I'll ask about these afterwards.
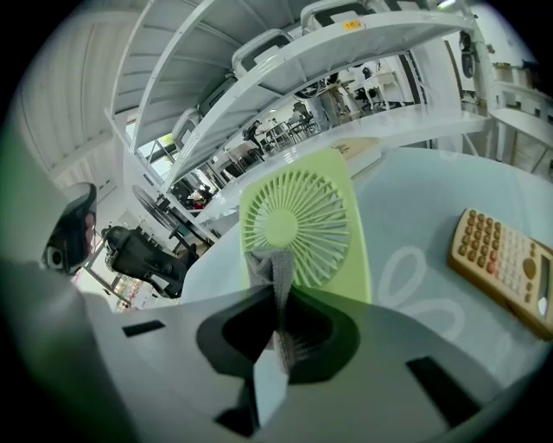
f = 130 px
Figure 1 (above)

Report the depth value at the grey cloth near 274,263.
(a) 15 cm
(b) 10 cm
(b) 10 cm
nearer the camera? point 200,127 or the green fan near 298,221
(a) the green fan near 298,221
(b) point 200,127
(a) the green fan near 298,221
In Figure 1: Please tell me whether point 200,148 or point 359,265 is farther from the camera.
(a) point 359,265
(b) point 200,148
(b) point 200,148
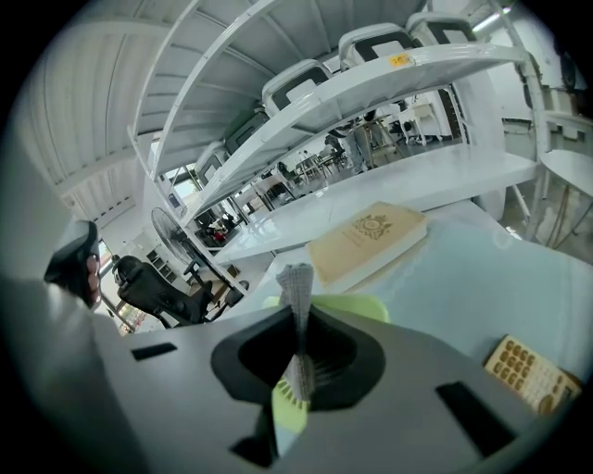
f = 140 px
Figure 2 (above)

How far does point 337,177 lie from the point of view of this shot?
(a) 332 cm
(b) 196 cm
(a) 332 cm
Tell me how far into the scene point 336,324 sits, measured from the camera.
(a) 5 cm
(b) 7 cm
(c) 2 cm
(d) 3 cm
(b) 7 cm
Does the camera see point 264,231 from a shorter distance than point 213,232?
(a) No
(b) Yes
(b) Yes
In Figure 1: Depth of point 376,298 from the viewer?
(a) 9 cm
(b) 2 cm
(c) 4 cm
(a) 9 cm
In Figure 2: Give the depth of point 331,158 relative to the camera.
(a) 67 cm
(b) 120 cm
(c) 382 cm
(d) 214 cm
(c) 382 cm
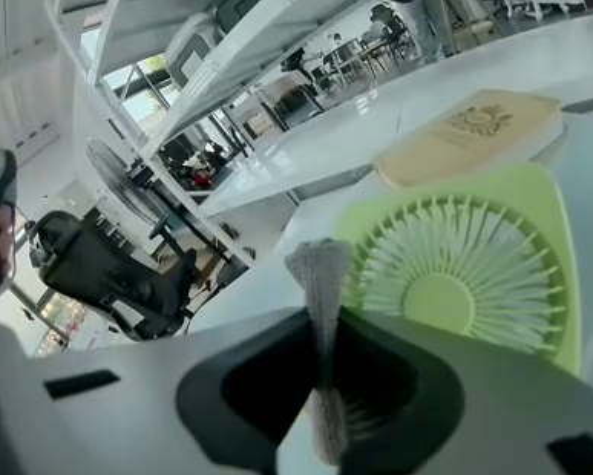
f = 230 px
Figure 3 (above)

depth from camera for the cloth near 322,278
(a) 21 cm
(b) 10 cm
(b) 10 cm
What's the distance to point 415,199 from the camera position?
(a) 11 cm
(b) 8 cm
(a) 11 cm
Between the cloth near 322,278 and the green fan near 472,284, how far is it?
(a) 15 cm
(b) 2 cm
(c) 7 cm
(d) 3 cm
(c) 7 cm
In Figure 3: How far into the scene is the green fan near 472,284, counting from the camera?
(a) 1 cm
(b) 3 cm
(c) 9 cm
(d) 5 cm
(c) 9 cm
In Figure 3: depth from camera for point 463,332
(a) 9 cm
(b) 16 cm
(a) 9 cm
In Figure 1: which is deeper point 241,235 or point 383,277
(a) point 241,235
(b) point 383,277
(a) point 241,235
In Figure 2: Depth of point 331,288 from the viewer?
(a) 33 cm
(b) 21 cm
(b) 21 cm
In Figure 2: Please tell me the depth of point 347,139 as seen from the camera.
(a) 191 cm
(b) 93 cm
(a) 191 cm
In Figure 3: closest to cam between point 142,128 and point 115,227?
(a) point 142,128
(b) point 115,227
(b) point 115,227
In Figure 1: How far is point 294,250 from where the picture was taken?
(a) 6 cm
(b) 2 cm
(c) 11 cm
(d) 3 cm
(c) 11 cm
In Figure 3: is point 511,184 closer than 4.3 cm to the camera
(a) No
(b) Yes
(a) No
